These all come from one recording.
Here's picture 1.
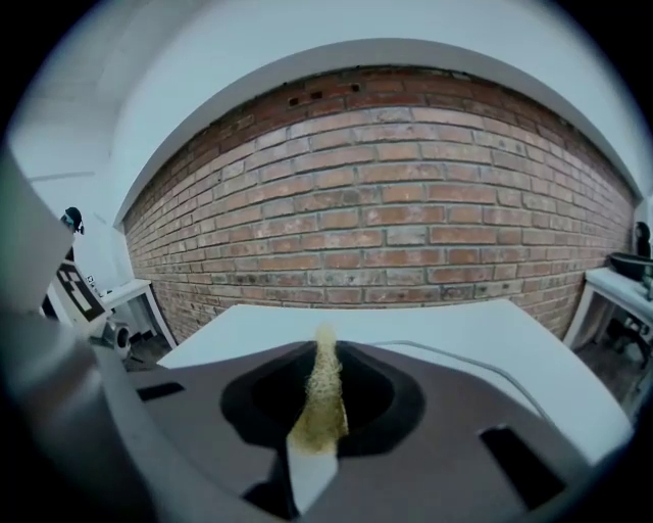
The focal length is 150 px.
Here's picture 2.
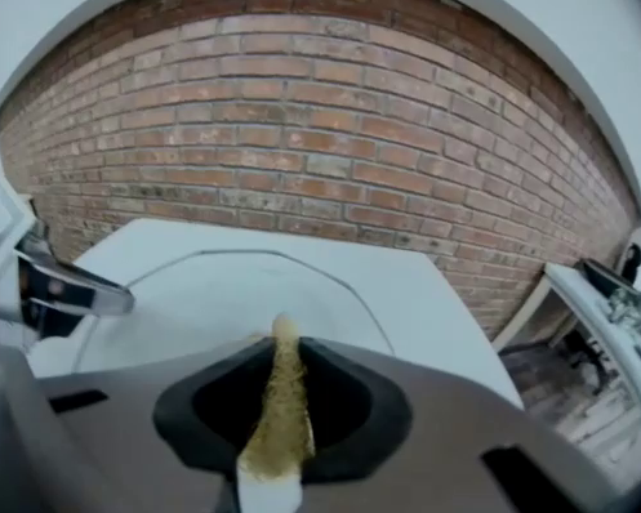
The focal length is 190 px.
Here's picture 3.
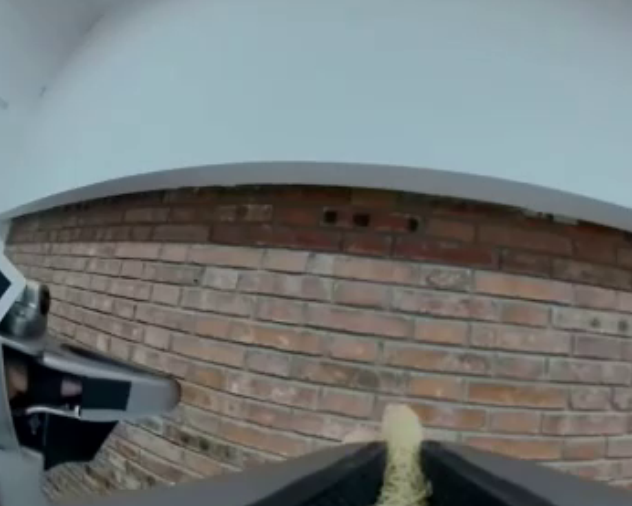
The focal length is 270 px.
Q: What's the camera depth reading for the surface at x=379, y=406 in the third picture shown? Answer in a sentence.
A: The z-distance from the camera to the surface at x=379, y=406 in the third picture shown is 497 mm.
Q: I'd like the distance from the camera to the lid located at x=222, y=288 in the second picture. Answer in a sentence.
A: The lid located at x=222, y=288 in the second picture sits 292 mm from the camera.
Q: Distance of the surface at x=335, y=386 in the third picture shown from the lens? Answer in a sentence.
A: The camera depth at the surface at x=335, y=386 in the third picture shown is 541 mm.
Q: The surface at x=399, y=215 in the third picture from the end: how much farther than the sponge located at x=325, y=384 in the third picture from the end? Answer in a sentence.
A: How much farther the surface at x=399, y=215 in the third picture from the end is than the sponge located at x=325, y=384 in the third picture from the end from the camera: 295 mm.
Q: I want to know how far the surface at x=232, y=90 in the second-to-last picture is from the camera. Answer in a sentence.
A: The surface at x=232, y=90 in the second-to-last picture lies at roughly 351 mm from the camera.
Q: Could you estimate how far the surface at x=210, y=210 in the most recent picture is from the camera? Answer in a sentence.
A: The distance from the camera to the surface at x=210, y=210 in the most recent picture is 793 mm.
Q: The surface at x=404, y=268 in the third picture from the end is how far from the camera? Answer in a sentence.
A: The picture puts the surface at x=404, y=268 in the third picture from the end at a depth of 416 mm.
